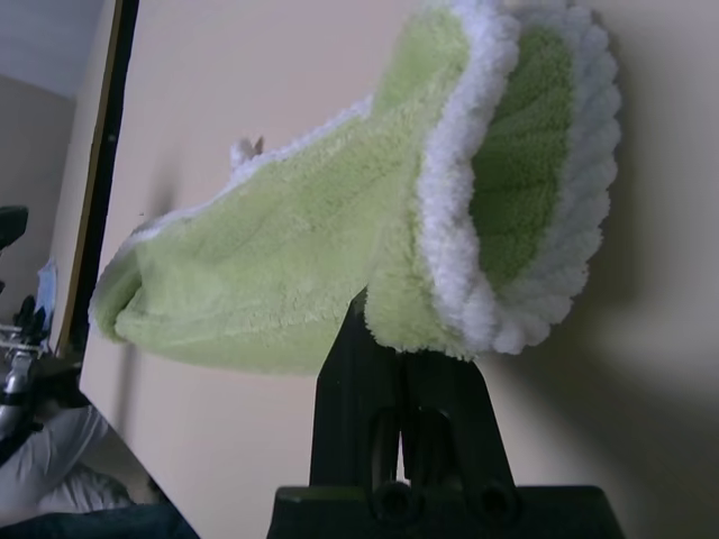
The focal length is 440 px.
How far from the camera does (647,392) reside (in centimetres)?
11.8

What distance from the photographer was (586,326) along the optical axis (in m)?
0.130

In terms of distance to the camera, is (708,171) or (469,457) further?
(708,171)

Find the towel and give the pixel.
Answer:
(337,248)

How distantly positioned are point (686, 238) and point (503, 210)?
0.161 feet

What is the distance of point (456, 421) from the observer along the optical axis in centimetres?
7.8

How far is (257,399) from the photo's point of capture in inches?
10.09

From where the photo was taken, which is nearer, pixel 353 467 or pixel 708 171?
pixel 353 467

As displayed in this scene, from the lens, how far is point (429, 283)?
88 millimetres

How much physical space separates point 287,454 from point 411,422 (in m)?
0.167

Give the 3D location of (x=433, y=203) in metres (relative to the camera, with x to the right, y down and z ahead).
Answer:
(0.016, -0.013, 0.087)

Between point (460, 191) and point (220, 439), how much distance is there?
0.849 ft

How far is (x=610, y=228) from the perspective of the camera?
0.127 metres

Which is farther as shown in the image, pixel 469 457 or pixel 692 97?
pixel 692 97

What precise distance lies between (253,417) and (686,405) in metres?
0.212

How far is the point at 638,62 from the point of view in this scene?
122 mm

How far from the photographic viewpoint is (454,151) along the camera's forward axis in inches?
3.39

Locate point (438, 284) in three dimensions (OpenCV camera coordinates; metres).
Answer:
(0.017, 0.003, 0.087)
